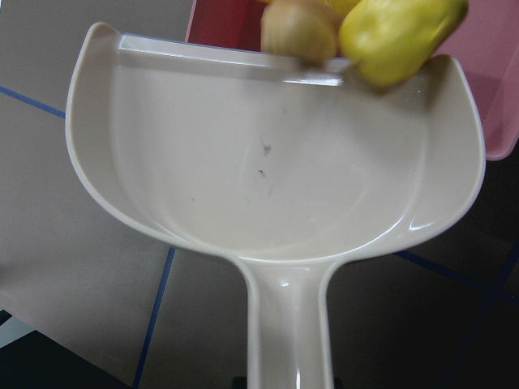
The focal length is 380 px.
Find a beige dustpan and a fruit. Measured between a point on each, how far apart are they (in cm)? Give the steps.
Beige dustpan: pixel (285, 178), depth ≈ 24.0 cm
Fruit: pixel (397, 36), depth ≈ 22.2 cm
Gap across the image ≈ 10.6 cm
Depth gap = 24.0 − 22.2 = 1.8 cm
Straight-line distance = √(gap across the image² + depth gap²) = √(10.6² + 1.8²) = 10.8 cm
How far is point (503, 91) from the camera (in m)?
0.37
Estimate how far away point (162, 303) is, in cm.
57.7
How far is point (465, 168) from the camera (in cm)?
21.0
